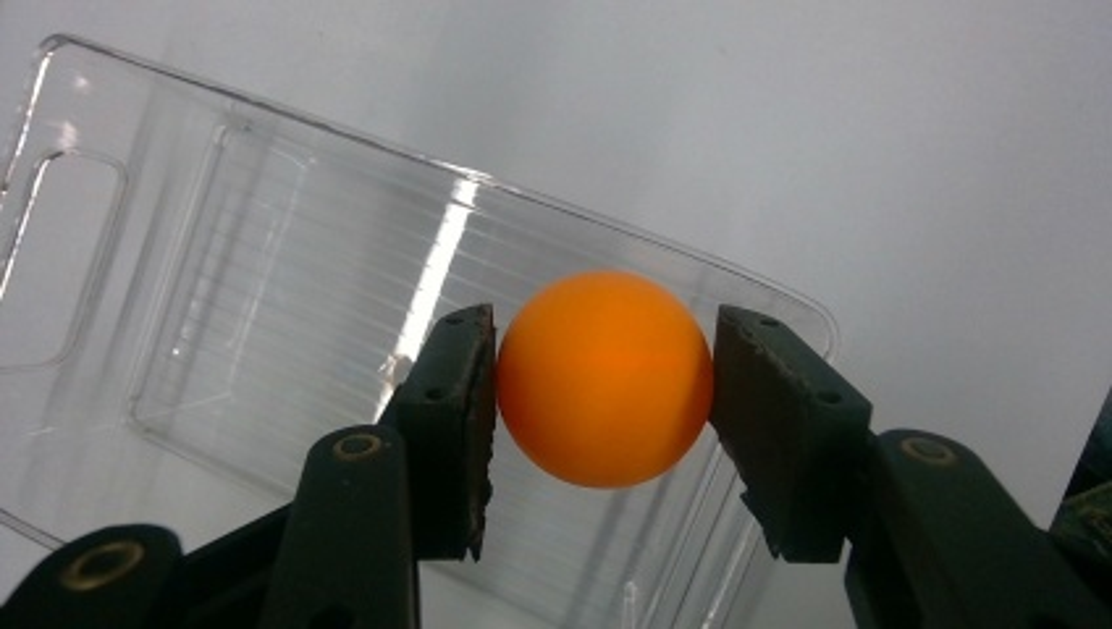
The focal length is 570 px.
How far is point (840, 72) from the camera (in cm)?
21.7
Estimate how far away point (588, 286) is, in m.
0.09
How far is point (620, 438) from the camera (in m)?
0.08
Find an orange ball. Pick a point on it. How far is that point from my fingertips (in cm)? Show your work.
Where the fingertips would meet: pixel (604, 352), depth: about 11.4 cm
Orange ball: pixel (604, 381), depth: about 7.8 cm
Ahead = object depth - fingertip depth = 7.8 - 11.4 = -3.6 cm
Right of the fingertips: about -0.3 cm
Down from the fingertips: about 0.2 cm
Total distance = sqrt(ahead^2 + right^2 + down^2) = sqrt((-3.6)^2 + (-0.3)^2 + 0.2^2) = 3.6 cm
